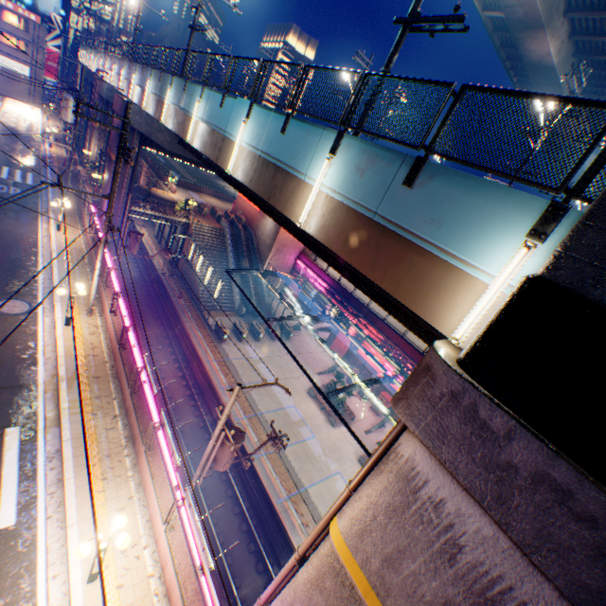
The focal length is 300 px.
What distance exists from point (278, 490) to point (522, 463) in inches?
696

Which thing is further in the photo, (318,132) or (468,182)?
(318,132)

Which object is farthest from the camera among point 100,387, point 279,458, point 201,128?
point 279,458

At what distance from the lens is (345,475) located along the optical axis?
2123 cm

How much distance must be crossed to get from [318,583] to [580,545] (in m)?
5.15

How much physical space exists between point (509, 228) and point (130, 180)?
2917 centimetres

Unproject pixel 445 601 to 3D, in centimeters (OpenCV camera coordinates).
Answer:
(211, 442, 448)

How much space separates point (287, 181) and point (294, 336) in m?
27.0

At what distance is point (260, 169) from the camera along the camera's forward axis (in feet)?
33.0

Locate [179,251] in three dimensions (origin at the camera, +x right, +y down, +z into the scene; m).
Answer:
(-14.67, -6.13, 35.97)

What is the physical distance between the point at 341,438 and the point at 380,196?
2199 centimetres

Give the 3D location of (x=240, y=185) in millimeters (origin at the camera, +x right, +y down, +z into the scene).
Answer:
(-3552, -6651, 17094)

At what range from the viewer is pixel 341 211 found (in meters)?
7.38

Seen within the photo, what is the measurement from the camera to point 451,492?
4.51 metres

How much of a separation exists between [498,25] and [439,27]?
76.8ft

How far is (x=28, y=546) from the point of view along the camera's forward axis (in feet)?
25.5

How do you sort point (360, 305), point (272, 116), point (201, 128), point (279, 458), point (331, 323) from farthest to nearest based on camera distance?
point (360, 305) > point (331, 323) > point (279, 458) > point (201, 128) > point (272, 116)

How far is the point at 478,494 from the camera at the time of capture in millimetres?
4176

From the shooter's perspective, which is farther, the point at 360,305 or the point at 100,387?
the point at 360,305

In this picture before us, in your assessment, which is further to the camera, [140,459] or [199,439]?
[199,439]

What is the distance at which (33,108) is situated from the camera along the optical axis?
166 ft

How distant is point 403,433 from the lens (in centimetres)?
529

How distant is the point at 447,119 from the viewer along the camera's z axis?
5.46 metres
